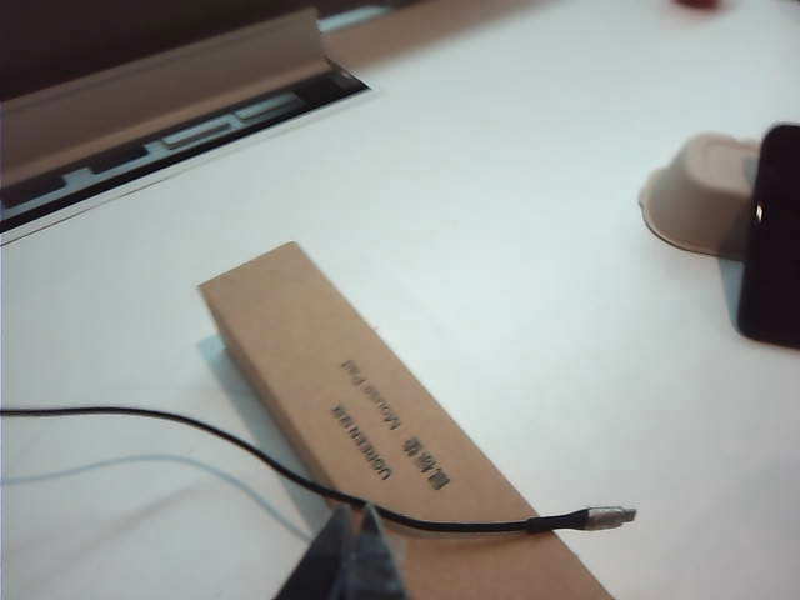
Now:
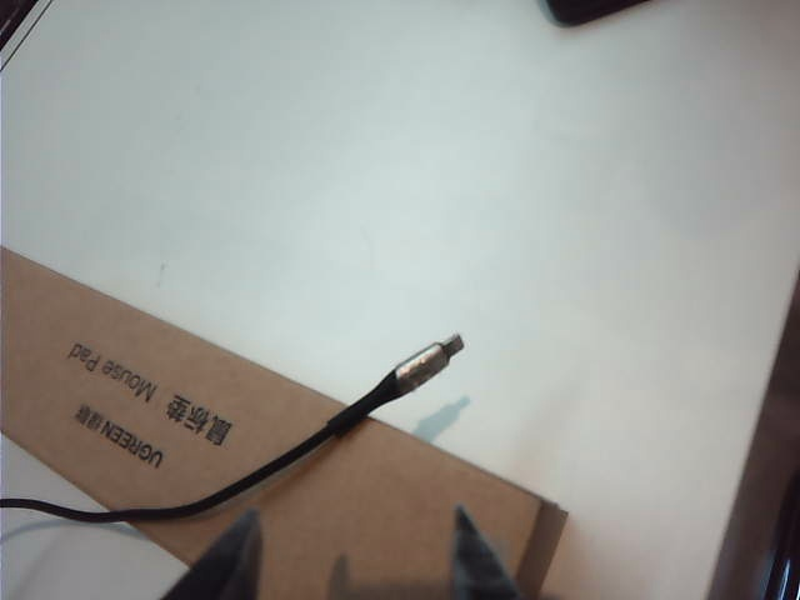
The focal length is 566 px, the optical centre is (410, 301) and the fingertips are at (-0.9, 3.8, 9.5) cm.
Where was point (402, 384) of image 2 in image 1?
[589, 522]
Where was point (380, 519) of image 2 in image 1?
out of view
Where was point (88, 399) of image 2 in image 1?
[346, 403]
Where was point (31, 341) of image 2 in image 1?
[316, 339]
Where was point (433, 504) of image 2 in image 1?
out of view
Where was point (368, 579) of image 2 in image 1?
out of view
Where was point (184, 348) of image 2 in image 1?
[429, 408]
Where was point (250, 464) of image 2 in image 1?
[455, 516]
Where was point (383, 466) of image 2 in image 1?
[554, 572]
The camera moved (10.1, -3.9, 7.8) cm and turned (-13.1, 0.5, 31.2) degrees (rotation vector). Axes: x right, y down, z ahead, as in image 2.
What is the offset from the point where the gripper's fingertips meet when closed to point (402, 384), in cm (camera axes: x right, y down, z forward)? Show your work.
Match in image 1: (589, 522)
Lens distortion: small
With the camera's turn undone = (589, 522) rotated by (13.1, -0.5, -31.2) degrees = (628, 273)
Disparity in x = 628 - 402 = 226 px
Pixels from centre = 628 - 410 = 218 px
Depth = (focal length * move right - pixels from centre * move ahead) / disparity = (566 * 10.1 - 218 * 7.8) / 226 = (5716.6 - 1700.4) / 226 = 4016.2 / 226 = 17.8 cm
Right of the camera = (x - centre x) * depth / focal length = (402 - 410) * 17.8 / 566 = -0.3 cm
Down from the camera = (y - centre y) * depth / focal length = (384 - 301) * 17.8 / 566 = 2.6 cm
From the fingertips = (right, down, depth) - fingertips = (-0.3, 2.6, 17.8) - (-0.9, 3.8, 9.5) = (0.6, -1.2, 8.3) cm
If I closed now, would that point be between the fingertips? no
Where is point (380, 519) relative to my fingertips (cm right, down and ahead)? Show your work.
Match in image 1: out of view, so can't triangulate
Depth by eye ≈ 16.9 cm
Right of the camera = (x - centre x) * depth / focal length = (380 - 410) * 16.9 / 566 = -0.9 cm
Down from the camera = (y - centre y) * depth / focal length = (519 - 301) * 16.9 / 566 = 6.5 cm
From the fingertips = (right, down, depth) - fingertips = (-0.9, 6.5, 16.9) - (-0.9, 3.8, 9.5) = (0.0, 2.7, 7.4) cm
If I closed now, would that point be between the fingertips? no
